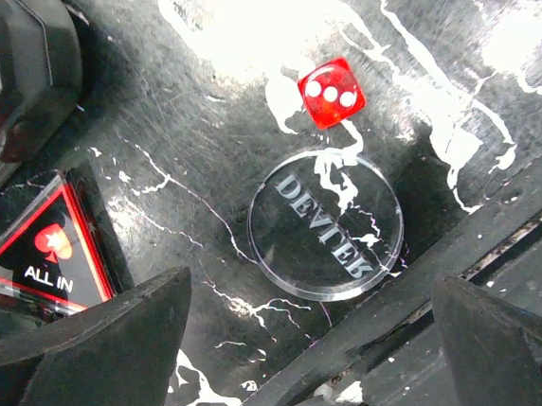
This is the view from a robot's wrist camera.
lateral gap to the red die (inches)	0.3 right
